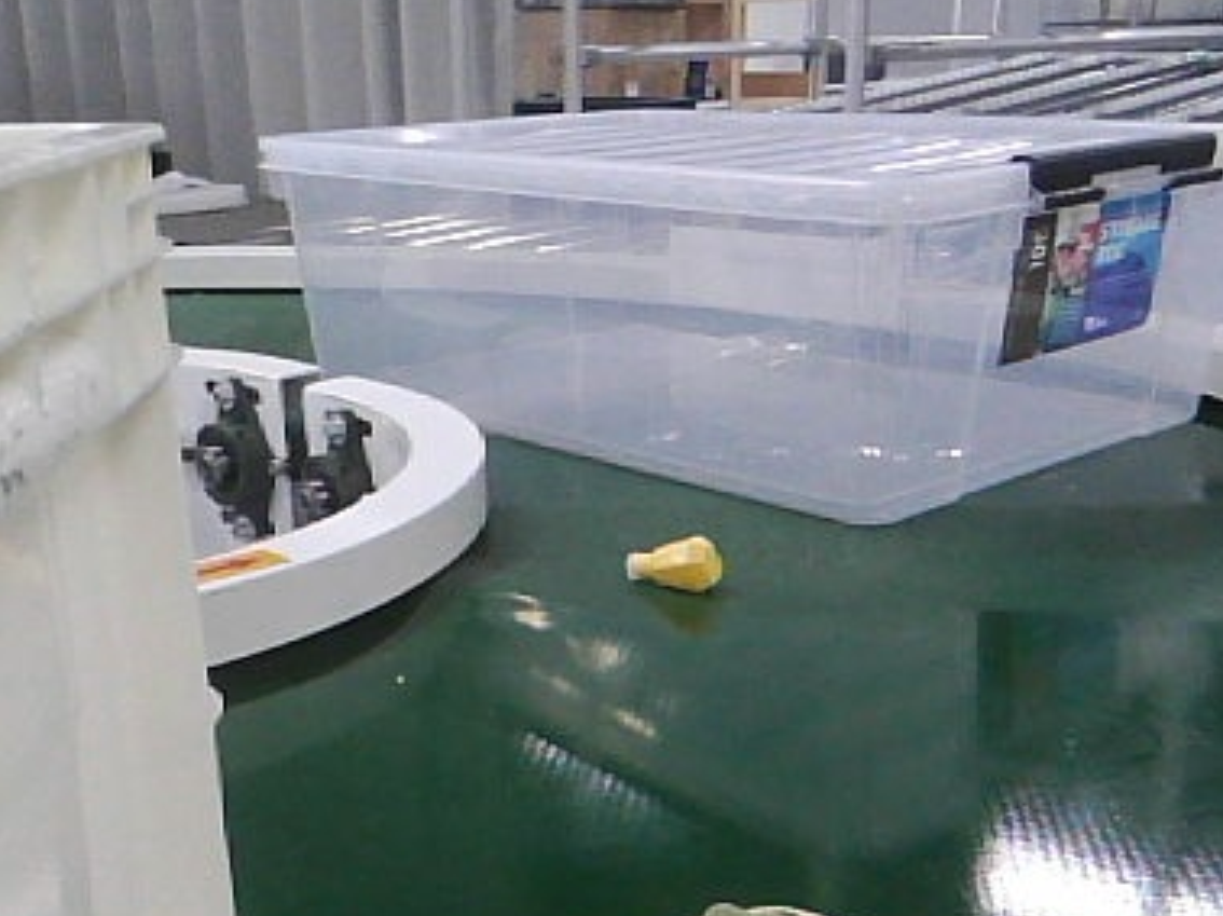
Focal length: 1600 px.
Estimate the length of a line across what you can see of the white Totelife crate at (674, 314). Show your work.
Physical size ≈ 62.0 cm
Edge pixels: (308, 307), (1208, 325)
Size in pixels = √((1208 - 308)² + (325 - 307)²) = 900 px
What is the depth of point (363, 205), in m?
1.10
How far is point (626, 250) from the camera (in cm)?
92.3
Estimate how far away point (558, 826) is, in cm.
54.2
